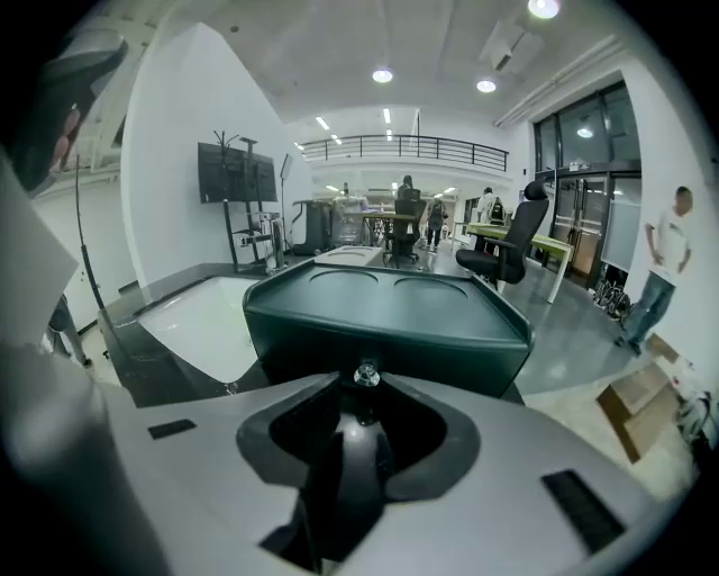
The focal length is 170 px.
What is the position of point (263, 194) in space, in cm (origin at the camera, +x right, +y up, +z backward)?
(-126.4, 129.5, -189.5)

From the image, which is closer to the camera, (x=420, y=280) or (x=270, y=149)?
(x=420, y=280)

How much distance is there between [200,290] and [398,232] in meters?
2.381

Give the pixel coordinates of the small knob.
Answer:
(366, 375)

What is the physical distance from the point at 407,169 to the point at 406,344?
575.3 centimetres

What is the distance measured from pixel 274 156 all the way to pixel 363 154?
149.85 inches

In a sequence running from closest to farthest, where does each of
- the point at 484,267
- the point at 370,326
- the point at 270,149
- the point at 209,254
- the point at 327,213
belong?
the point at 370,326, the point at 484,267, the point at 209,254, the point at 270,149, the point at 327,213

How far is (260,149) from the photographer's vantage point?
5.838ft

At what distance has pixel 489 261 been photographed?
105.3 cm

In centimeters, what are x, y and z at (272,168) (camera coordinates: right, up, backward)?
(-121.0, 173.1, -191.8)

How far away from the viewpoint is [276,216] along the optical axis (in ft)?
1.422

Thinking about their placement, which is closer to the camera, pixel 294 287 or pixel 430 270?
pixel 294 287

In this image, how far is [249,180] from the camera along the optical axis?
1.627 m

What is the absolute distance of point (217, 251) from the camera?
1608 millimetres

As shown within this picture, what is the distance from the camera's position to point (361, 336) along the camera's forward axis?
11.6cm

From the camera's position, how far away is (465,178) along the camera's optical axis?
402.9 centimetres

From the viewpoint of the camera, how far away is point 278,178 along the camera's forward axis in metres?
2.173

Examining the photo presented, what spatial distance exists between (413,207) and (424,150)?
4020 mm
